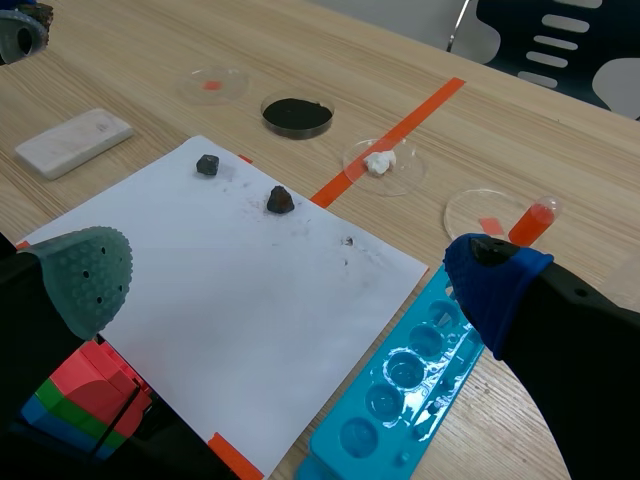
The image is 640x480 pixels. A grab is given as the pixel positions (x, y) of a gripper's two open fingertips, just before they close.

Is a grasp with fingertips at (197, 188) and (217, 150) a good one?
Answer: Yes

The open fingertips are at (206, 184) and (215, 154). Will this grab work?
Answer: Yes

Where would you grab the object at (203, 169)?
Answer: [[179, 166], [238, 172]]

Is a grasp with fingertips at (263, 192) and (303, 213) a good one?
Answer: Yes

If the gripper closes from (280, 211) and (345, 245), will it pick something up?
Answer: No

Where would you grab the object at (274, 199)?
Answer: [[267, 217], [293, 192]]

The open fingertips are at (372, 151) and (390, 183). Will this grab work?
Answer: Yes

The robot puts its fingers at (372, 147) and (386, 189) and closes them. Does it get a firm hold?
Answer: Yes

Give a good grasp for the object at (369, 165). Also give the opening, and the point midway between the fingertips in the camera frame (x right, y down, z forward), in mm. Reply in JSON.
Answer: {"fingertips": [[355, 162], [404, 171]], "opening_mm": 52, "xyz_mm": [57, -76, 419]}

